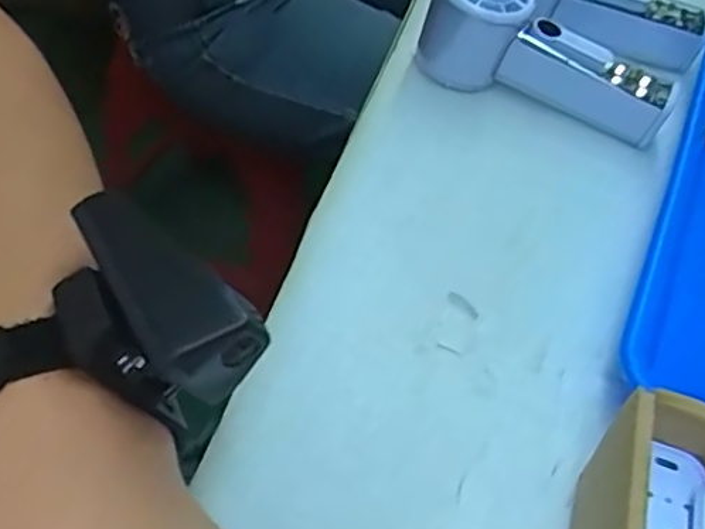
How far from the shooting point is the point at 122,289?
222 mm

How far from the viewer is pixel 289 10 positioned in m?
0.88

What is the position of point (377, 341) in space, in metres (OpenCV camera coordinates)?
(0.011, 0.035, 0.359)

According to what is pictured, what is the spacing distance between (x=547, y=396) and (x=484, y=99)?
8.17 inches

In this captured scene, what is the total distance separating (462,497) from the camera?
1.044 feet

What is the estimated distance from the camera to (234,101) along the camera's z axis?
0.85 meters

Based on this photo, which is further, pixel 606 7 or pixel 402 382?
pixel 606 7

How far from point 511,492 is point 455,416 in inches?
1.52

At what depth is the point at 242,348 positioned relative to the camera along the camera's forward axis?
0.720 feet

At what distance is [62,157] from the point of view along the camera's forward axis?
30.4 cm

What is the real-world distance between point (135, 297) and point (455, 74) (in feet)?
1.02

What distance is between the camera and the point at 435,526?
1.012 ft

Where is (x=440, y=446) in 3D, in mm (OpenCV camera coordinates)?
(36, 75, 328)

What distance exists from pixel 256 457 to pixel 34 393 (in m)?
0.12

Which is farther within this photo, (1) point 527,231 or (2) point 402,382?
(1) point 527,231

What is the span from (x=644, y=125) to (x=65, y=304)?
35.6 cm

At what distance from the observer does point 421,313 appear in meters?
0.37

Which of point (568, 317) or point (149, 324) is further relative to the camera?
point (568, 317)

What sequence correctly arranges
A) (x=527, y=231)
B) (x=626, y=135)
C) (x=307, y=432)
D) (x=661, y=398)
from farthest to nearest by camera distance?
1. (x=626, y=135)
2. (x=527, y=231)
3. (x=307, y=432)
4. (x=661, y=398)

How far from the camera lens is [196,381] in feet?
0.71

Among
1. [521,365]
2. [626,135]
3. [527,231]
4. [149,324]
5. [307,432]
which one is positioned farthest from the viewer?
[626,135]

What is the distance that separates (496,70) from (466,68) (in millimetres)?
19

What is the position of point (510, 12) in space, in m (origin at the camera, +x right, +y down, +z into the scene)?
(0.089, -0.142, 0.441)
